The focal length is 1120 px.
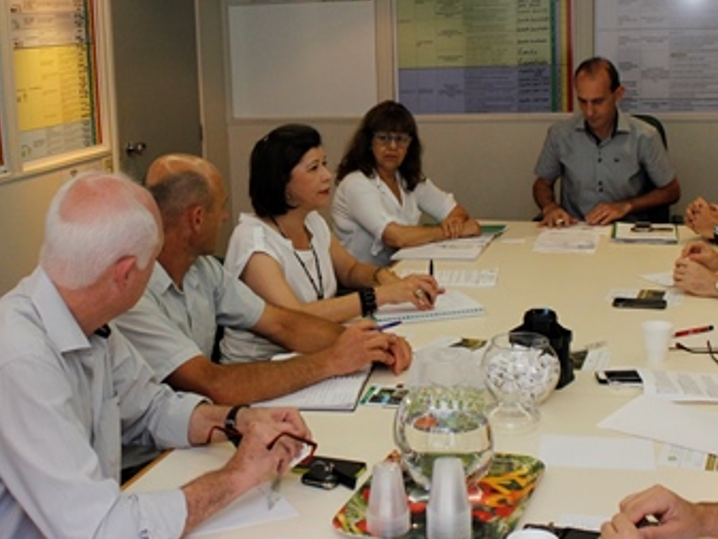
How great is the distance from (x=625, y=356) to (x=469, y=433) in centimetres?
100

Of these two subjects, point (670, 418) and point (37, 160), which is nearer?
point (670, 418)

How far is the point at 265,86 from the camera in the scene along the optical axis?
606 cm

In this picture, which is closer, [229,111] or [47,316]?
[47,316]

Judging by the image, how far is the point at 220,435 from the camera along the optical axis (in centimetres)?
231

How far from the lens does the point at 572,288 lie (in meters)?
3.52

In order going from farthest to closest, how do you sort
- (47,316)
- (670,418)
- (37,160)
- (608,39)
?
1. (608,39)
2. (37,160)
3. (670,418)
4. (47,316)

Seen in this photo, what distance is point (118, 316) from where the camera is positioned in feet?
7.62

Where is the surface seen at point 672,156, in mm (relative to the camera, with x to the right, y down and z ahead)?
(1549, -562, 5605)

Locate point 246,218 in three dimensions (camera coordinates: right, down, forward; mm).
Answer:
(-344, -156, 3390)

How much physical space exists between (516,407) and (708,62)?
11.9ft

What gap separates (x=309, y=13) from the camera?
5912mm

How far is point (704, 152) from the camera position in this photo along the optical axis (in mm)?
5563

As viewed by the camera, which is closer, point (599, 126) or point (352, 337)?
point (352, 337)

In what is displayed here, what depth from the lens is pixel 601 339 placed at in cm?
296

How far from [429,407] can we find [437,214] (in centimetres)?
258

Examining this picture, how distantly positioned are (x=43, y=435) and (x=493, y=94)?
4281 millimetres

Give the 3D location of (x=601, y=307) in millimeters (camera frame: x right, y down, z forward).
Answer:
(700, 109, 3288)

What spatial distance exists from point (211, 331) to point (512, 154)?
3.19 m

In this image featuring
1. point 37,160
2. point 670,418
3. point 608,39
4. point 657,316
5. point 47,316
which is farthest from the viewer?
point 608,39

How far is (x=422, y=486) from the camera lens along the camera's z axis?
6.41 feet

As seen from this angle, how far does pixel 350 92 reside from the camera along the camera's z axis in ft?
19.5

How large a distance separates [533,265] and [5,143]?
2168 mm
